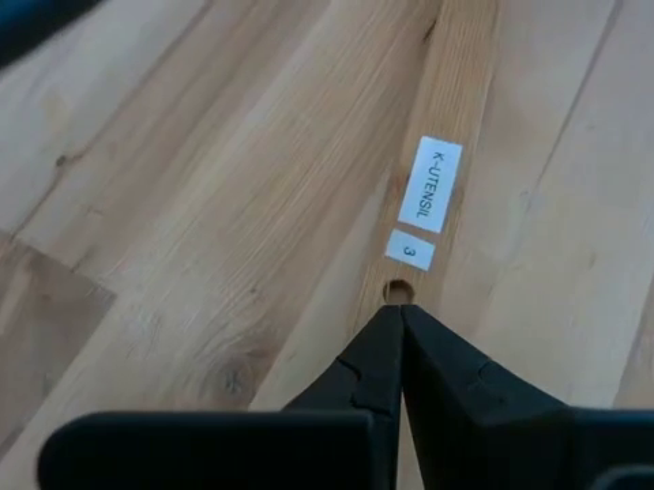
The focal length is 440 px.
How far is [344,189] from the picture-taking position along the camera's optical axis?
0.123 meters

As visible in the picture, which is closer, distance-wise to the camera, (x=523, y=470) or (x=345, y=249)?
(x=523, y=470)

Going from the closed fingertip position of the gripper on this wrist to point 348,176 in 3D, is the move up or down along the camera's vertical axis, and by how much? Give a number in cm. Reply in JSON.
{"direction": "up", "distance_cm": 4.0}

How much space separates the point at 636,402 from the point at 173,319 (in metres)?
0.124

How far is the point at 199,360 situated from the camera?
11.1cm

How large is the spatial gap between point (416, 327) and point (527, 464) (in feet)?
0.156

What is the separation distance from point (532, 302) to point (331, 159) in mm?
68

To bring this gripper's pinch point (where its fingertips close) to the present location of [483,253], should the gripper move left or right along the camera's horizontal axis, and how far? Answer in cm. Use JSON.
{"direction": "right", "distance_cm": 2.4}

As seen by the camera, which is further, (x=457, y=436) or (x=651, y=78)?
(x=651, y=78)

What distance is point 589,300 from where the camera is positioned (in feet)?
0.386

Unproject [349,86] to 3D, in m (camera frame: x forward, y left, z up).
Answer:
(0.131, -0.007, 0.047)

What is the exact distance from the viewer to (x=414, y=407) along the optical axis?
8.6cm

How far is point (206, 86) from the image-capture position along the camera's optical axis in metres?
0.129

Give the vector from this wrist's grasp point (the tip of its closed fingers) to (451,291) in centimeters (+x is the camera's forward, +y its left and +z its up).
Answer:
(0.7, -1.5, 0.8)

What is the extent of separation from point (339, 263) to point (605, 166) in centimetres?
8.6

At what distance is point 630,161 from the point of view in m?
0.129

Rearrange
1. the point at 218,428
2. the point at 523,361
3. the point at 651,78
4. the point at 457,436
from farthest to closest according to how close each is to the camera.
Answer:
1. the point at 651,78
2. the point at 523,361
3. the point at 457,436
4. the point at 218,428

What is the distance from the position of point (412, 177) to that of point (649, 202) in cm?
7.5

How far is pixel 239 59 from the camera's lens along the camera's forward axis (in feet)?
0.433

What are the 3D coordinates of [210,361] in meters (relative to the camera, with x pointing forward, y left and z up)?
(0.111, 0.029, -0.029)

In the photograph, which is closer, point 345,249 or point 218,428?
point 218,428

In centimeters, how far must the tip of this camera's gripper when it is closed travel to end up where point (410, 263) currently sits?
1.7

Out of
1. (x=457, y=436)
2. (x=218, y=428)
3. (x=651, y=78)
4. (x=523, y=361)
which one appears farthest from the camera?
(x=651, y=78)

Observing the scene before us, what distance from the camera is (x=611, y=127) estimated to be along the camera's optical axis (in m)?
0.131

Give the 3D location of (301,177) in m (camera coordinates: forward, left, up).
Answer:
(0.123, 0.007, 0.019)

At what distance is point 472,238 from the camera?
11.9 cm
